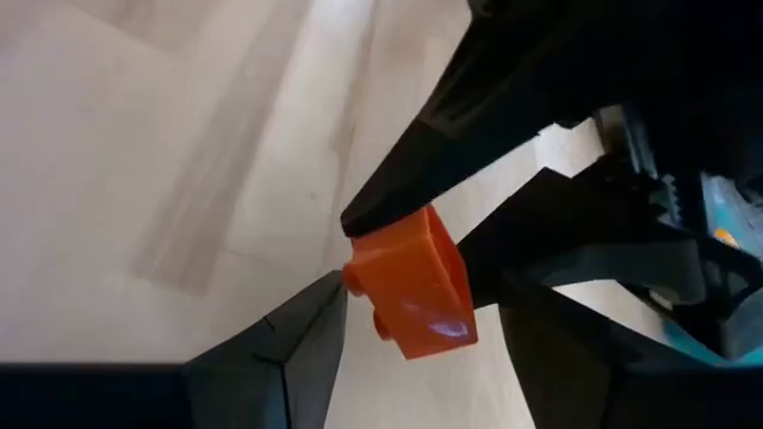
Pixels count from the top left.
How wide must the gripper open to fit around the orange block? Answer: 1.0 in.
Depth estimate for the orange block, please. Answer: 3.5 in.
